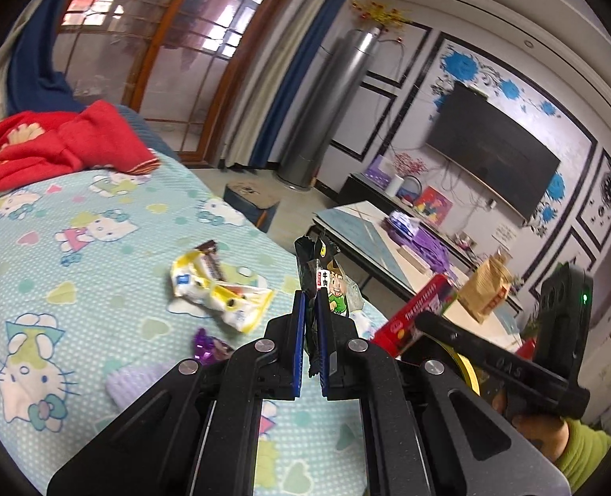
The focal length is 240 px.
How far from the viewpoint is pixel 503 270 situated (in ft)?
2.45

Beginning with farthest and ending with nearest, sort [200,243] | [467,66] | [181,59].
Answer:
1. [467,66]
2. [181,59]
3. [200,243]

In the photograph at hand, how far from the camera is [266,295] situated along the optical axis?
26.3 centimetres

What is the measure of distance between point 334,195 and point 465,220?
139.9cm

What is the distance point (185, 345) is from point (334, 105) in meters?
2.36

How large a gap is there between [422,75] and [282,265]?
2520 mm

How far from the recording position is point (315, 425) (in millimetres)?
175

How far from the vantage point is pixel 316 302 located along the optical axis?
0.360 feet

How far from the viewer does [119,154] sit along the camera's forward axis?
0.32 m

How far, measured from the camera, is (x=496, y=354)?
10.6 centimetres

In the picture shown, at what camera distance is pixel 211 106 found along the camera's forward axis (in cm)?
170.8

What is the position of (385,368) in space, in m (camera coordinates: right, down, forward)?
(0.024, 0.037, 0.064)

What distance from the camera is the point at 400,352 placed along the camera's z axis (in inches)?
7.34

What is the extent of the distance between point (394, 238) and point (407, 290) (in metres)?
0.38

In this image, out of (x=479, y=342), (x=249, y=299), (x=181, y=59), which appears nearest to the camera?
(x=479, y=342)

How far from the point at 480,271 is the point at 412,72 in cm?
211.7

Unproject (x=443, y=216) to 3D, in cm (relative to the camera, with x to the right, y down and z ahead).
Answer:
(126.6, -28.7, 198.3)

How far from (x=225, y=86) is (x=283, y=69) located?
1.651 feet

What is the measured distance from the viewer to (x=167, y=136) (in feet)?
5.24

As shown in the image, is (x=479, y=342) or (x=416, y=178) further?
(x=416, y=178)

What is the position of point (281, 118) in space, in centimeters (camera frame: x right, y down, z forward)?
(-21.7, -117.2, 199.5)

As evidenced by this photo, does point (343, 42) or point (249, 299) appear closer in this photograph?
point (249, 299)

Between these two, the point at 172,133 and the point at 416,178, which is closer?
the point at 172,133
